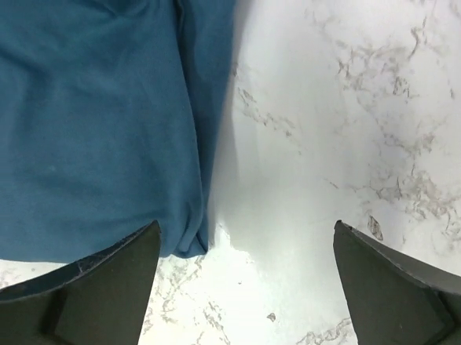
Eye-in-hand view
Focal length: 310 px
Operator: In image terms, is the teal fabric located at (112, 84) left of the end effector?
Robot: yes
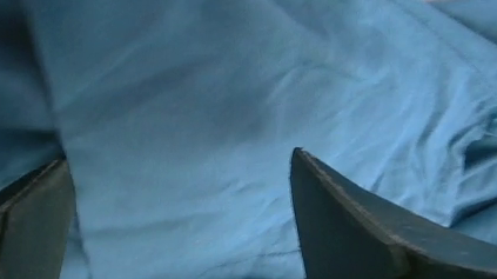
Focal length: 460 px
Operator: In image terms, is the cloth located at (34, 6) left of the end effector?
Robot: yes
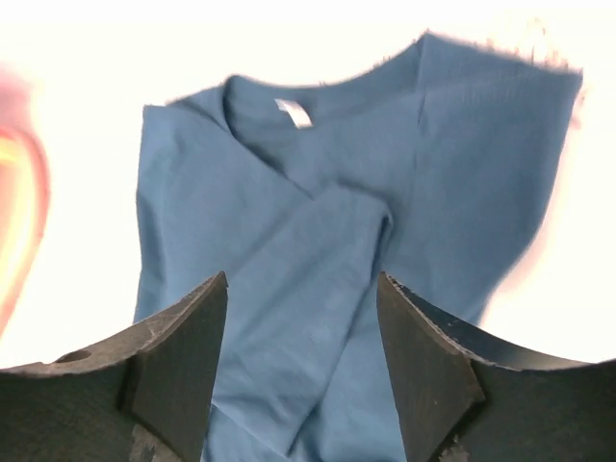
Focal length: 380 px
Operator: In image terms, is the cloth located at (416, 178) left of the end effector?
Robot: no
